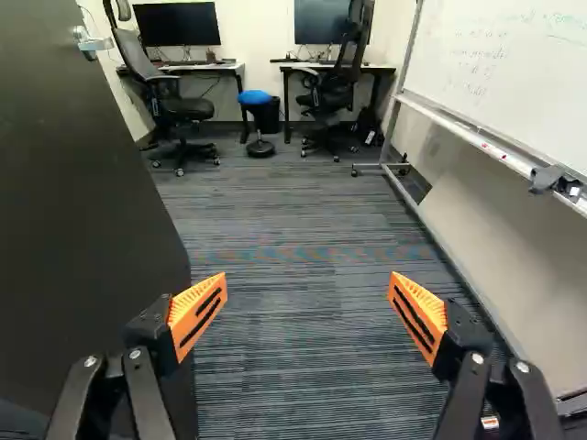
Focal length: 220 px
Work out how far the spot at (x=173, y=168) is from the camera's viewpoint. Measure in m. approx. 2.13 meters
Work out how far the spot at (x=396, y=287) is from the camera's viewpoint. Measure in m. approx. 0.17 meters
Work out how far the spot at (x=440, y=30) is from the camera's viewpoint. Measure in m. approx. 1.16 meters
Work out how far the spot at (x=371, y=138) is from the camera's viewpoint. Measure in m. approx. 2.54 meters
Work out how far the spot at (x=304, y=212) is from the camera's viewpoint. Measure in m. approx. 1.64 meters
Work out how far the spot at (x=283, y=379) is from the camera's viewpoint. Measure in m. approx. 0.84 meters
